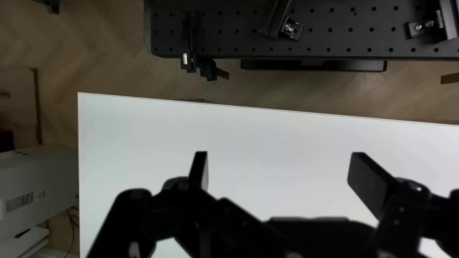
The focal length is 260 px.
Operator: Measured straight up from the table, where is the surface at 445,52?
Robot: approximately 83 mm
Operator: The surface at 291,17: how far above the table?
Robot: approximately 73 mm
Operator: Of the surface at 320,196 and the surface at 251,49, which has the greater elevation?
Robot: the surface at 251,49
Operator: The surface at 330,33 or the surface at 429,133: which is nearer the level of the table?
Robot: the surface at 429,133
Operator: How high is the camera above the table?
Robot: approximately 493 mm
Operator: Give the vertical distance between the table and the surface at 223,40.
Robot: approximately 70 mm
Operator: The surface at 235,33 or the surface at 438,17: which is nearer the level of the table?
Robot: the surface at 235,33
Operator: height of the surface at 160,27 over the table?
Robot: approximately 64 mm
